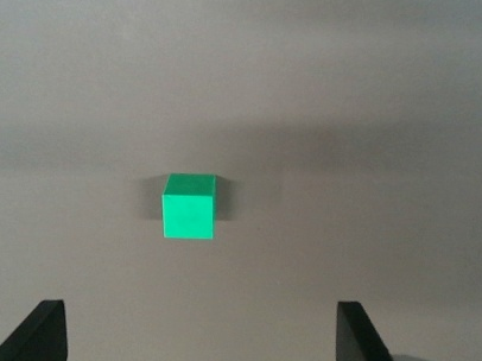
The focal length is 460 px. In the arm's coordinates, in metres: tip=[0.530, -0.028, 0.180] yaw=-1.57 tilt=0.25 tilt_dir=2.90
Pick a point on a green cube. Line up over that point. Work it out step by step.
Green cube: at (189, 194)
Spot straight below the gripper: (230, 167)
Error right in the picture: about -0.026 m
Error up in the picture: about -0.011 m
Picture right, in the arm's axes = (cos(yaw), sin(yaw)) = (cos(-1.57), sin(-1.57)) = (0.001, -1.000)
Picture up, in the arm's axes = (-sin(yaw), cos(yaw)) = (1.000, 0.001)
Move = error right * picture right + error up * picture up = -0.026 * (0.001, -1.000) + (-0.011) * (1.000, 0.001) = (-0.011, 0.026) m
Goal = tip + move = (0.530, -0.028) + (-0.011, 0.026) = (0.519, -0.002) m
Length of the move = sqrt((-0.011)^2 + 0.026^2) = 0.028 m
Already lined up (within 0.02 m)? 0.028 >= 0.02, so no
